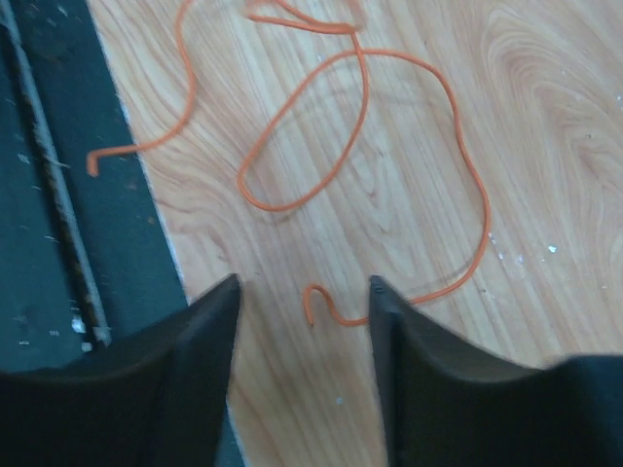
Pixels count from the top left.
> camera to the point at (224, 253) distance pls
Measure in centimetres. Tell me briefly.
From the viewpoint of this photo, the point at (224, 253) is 16.0 cm away.
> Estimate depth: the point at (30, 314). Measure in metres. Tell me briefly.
The point at (30, 314) has a depth from the camera of 0.154 m.
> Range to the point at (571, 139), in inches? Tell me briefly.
The camera is separated from the point at (571, 139) by 6.8 in.
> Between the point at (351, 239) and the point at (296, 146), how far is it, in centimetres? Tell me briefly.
The point at (296, 146) and the point at (351, 239) are 4.4 cm apart.
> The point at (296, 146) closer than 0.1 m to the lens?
No
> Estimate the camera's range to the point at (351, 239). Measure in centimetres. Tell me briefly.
The camera is separated from the point at (351, 239) by 16.3 cm.
